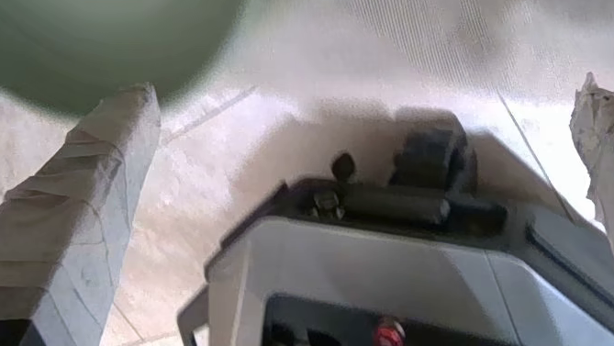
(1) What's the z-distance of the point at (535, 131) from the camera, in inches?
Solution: About 25.7 inches.
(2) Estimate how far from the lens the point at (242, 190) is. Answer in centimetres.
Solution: Roughly 86.7 centimetres.
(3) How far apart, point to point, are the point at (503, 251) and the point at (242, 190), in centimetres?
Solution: Roughly 47.5 centimetres in a straight line.
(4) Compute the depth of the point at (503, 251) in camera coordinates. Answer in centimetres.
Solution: Approximately 46.2 centimetres.
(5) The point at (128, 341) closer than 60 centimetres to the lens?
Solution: no
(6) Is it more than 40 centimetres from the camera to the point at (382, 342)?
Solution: yes
